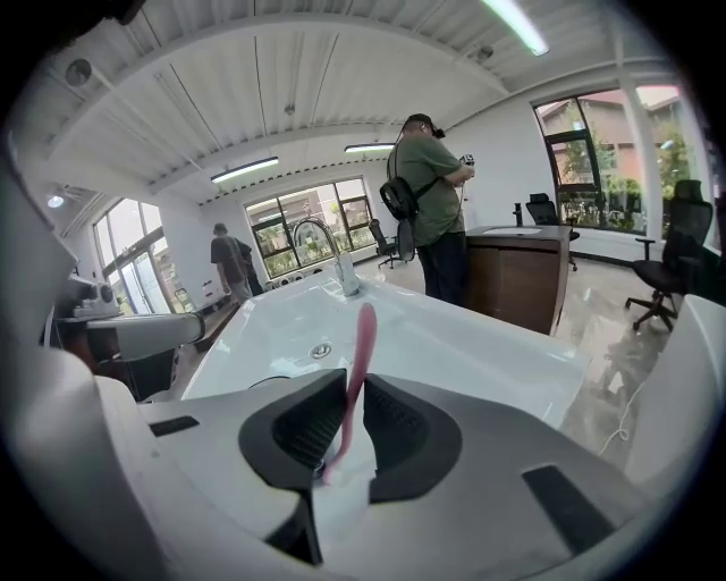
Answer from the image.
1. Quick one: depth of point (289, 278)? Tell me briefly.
Around 3.89 meters.
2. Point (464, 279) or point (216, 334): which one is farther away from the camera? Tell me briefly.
Point (216, 334) is the farther one.
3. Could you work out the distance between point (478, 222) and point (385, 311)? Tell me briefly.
3.69 meters
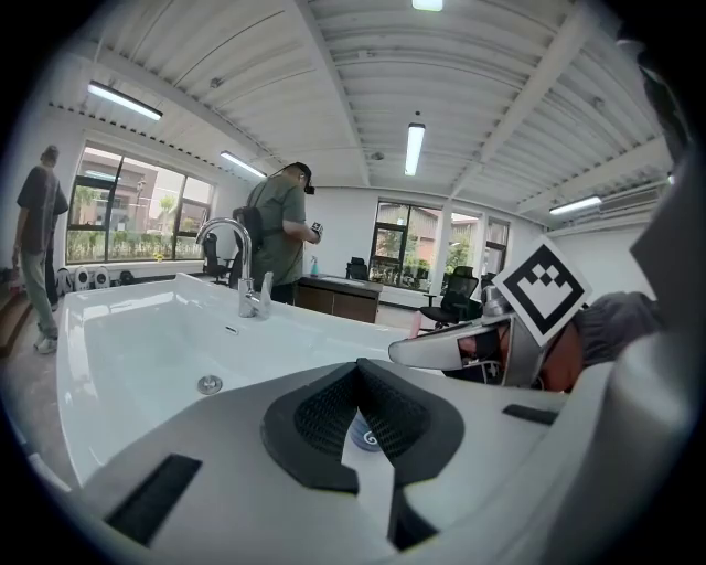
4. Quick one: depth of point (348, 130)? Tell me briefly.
Around 1.63 meters.
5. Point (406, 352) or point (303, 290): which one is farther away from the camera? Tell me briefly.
Point (303, 290) is the farther one.
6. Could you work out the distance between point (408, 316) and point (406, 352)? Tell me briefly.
3.05 meters
